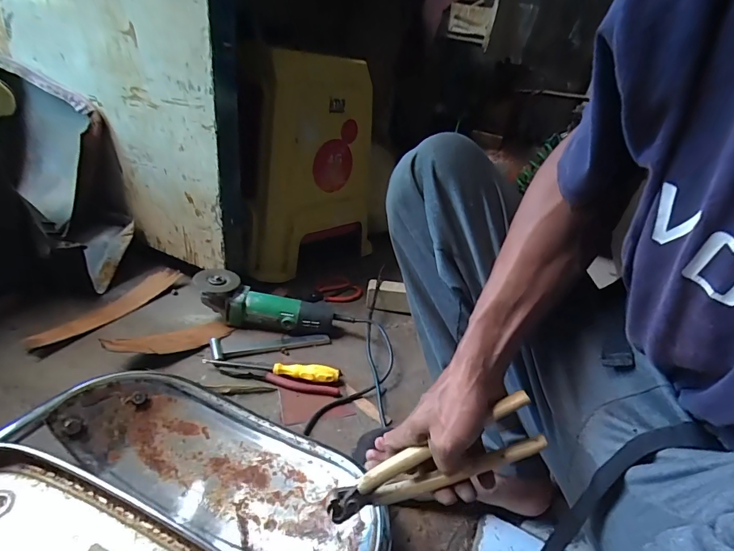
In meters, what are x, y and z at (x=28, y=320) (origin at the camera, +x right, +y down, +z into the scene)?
(-0.577, 0.077, 0.689)

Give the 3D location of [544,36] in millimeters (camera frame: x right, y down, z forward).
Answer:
(641, -866, 1459)

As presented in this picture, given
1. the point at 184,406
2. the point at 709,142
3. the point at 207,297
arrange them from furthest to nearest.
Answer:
1. the point at 207,297
2. the point at 184,406
3. the point at 709,142

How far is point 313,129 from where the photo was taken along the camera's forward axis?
32.99 inches

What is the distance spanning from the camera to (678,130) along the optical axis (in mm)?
193

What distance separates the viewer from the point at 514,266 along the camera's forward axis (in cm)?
36.1

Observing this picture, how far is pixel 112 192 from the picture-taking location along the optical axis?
2.741 feet

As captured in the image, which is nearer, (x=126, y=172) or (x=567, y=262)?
(x=567, y=262)

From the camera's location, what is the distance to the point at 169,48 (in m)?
0.650

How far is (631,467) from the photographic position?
30.9cm

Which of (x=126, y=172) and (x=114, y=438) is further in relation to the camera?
(x=126, y=172)

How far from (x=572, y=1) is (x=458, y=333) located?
5.058 feet

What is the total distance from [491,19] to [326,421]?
46.75 inches

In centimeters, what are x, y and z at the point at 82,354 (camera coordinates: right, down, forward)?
(-45.9, 12.8, 65.1)

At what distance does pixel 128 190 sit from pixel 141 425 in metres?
0.531

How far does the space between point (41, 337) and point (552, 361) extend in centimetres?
74.3

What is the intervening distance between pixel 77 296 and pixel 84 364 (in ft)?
0.593

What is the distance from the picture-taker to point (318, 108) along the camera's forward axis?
0.819 meters

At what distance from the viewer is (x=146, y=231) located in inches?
34.05

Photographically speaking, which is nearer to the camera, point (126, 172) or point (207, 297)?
point (207, 297)

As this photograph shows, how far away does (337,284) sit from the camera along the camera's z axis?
0.949 metres

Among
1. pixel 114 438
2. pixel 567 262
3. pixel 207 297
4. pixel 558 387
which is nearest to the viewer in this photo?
pixel 567 262

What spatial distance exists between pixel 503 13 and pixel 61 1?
1324 millimetres
